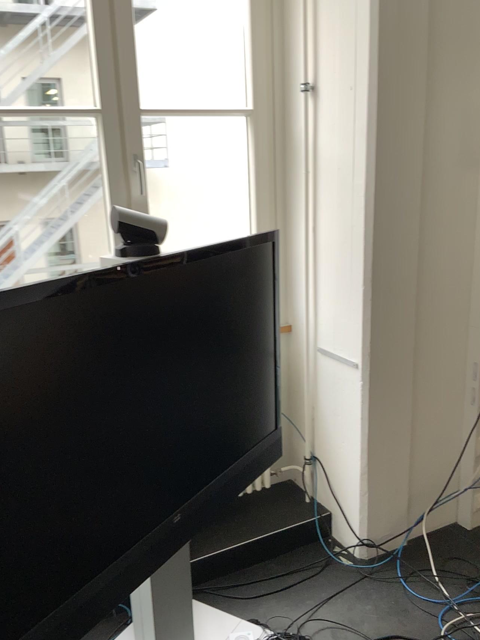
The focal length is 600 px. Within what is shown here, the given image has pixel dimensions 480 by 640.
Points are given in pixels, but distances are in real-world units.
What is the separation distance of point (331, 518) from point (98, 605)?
4.78 ft

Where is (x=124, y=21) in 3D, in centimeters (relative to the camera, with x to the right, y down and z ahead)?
(-41, -106, 213)

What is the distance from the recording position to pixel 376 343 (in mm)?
2303

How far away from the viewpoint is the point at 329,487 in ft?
8.77

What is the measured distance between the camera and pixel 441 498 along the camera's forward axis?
2.62 metres

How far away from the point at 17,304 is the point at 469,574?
210 centimetres

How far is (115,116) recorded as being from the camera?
7.15 feet

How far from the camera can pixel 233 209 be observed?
3087 mm

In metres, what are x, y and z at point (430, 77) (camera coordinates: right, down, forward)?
(0.68, -0.87, 2.17)

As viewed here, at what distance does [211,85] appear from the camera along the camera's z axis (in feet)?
9.41

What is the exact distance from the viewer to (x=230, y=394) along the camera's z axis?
1889 mm

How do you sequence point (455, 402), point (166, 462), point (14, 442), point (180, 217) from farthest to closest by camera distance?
point (180, 217), point (455, 402), point (166, 462), point (14, 442)

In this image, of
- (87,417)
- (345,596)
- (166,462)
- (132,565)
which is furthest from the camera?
(345,596)

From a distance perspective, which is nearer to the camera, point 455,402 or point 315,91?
point 315,91

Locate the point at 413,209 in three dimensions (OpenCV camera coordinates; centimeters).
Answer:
(64, -41, 222)

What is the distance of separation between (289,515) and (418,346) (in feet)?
3.04

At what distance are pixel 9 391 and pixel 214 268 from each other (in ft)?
2.45

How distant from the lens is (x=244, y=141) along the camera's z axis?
290 centimetres

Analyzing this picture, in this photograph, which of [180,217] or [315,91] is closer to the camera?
[315,91]

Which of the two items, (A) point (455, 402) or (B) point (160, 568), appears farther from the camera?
(A) point (455, 402)

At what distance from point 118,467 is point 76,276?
1.57ft

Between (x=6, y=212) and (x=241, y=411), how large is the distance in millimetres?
1080

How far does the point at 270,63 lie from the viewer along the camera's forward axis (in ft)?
8.09
